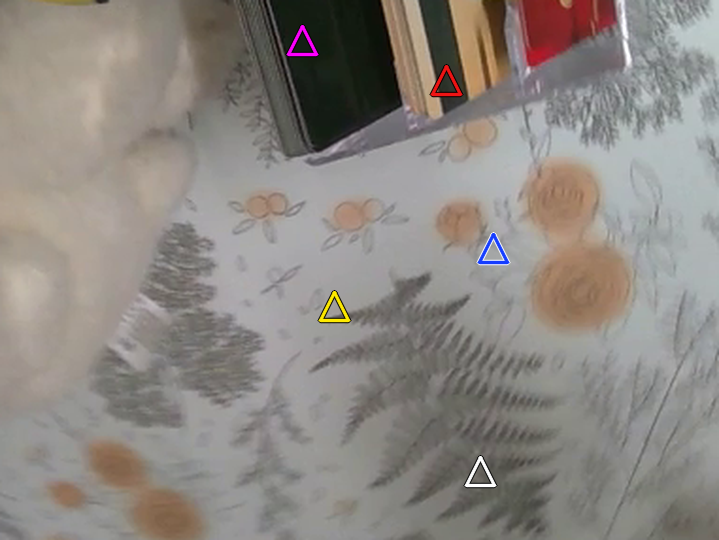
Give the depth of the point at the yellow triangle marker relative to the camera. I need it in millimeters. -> approximately 319 mm
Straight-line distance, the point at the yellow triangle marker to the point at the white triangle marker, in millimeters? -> approximately 110 mm
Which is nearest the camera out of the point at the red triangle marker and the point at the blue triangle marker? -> the point at the red triangle marker
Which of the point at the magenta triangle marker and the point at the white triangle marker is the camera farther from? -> the point at the white triangle marker
